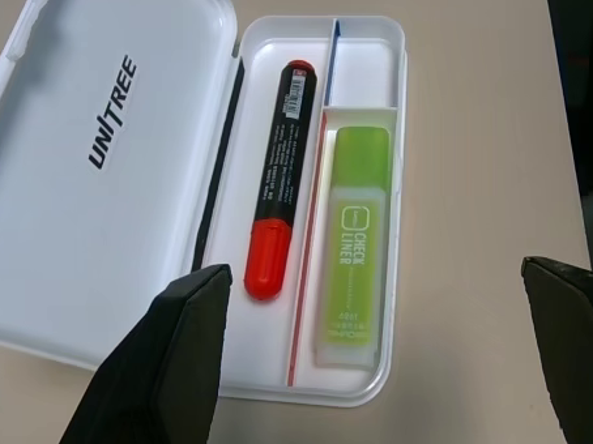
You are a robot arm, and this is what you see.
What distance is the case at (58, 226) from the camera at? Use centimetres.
approximately 17.5 centimetres
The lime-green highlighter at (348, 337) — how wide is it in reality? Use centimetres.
approximately 2.5 centimetres
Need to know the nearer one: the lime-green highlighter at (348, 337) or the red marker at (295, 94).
the lime-green highlighter
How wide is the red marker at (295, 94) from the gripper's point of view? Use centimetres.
approximately 1.6 centimetres
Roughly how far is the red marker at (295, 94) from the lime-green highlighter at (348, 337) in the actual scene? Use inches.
approximately 4.8 inches
